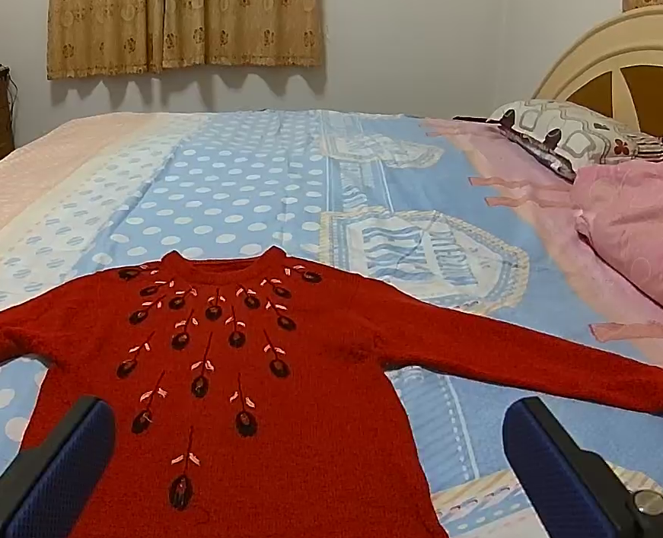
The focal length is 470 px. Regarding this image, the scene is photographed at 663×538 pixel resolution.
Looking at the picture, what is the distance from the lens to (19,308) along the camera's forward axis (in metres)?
0.525

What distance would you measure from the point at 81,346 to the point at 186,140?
2.800 feet

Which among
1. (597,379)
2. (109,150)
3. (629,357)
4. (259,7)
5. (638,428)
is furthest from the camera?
(259,7)

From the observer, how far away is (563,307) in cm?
59.9

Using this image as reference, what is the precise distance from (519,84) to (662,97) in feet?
3.595

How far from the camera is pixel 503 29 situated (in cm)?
214.8

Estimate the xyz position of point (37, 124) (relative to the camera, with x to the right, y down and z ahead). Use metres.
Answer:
(-1.749, -0.868, 2.303)

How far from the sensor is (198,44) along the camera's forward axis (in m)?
2.067

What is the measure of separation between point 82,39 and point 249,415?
2470 mm

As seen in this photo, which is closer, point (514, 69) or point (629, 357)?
point (629, 357)

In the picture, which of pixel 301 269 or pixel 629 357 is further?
pixel 301 269

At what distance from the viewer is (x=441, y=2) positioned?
6.963 ft

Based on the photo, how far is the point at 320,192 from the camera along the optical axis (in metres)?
0.906

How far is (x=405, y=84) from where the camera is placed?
234.5cm

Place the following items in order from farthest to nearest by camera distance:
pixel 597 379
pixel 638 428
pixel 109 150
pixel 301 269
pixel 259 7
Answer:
pixel 259 7 > pixel 109 150 > pixel 301 269 > pixel 597 379 > pixel 638 428

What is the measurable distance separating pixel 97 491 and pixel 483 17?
102.11 inches

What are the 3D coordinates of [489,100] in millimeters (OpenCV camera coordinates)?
(887, -931, 2377)

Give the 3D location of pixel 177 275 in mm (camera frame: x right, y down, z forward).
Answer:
(-211, 10, 620)

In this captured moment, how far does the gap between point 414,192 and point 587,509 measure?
35.27 inches

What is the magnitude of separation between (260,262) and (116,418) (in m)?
0.315

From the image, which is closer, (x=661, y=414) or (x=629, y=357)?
(x=661, y=414)

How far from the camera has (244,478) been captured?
13.87 inches

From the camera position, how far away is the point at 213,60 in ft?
7.170
